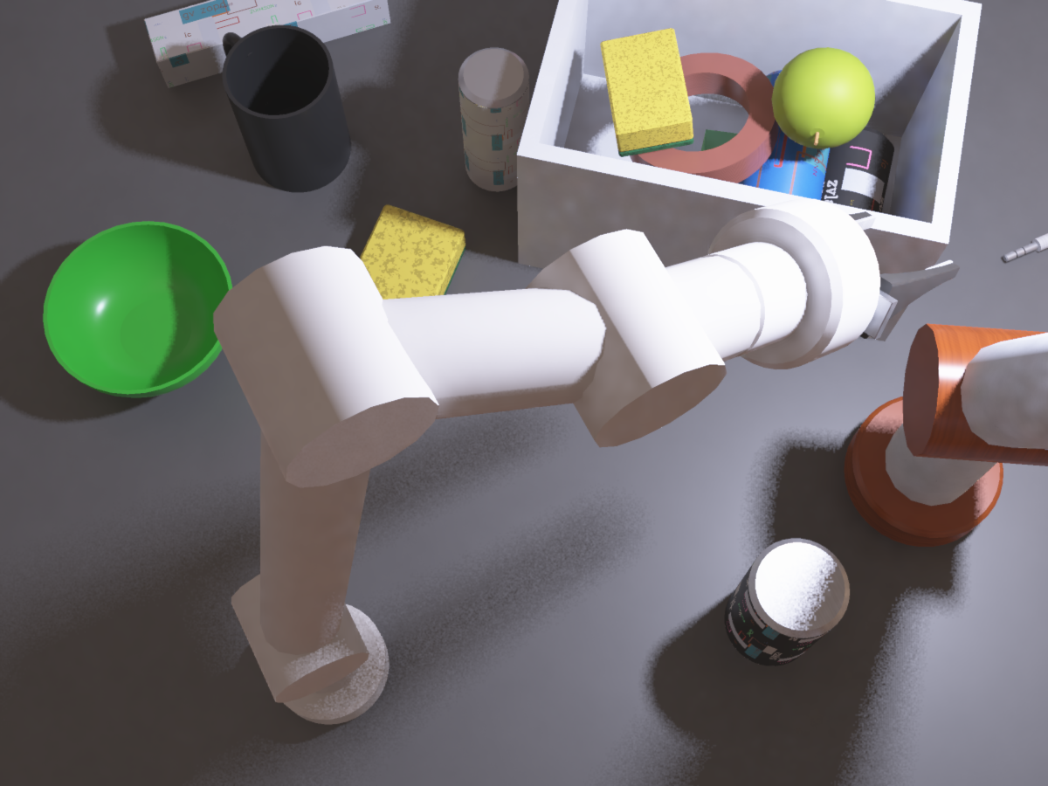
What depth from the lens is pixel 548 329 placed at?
1.716 ft

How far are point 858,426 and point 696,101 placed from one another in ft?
1.027

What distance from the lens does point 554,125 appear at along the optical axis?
39.42 inches

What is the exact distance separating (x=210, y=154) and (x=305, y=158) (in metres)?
0.109

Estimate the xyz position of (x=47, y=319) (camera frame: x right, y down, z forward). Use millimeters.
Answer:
(-361, -56, 1007)

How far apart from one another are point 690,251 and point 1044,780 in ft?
1.491

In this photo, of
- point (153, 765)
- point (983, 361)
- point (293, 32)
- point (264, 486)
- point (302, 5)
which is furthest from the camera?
point (302, 5)

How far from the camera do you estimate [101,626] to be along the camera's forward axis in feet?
3.210

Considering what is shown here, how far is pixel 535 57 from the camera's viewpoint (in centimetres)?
115.2

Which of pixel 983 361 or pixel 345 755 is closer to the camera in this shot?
pixel 983 361

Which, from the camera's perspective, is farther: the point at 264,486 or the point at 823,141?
the point at 823,141

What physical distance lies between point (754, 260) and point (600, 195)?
0.354m

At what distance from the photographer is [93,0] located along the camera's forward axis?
1174 mm

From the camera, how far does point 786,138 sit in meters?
1.001

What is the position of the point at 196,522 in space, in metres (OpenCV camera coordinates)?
(-0.248, 0.098, 1.006)

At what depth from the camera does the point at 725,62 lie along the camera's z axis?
3.320 feet

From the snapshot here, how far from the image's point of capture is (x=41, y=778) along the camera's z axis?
0.940 m
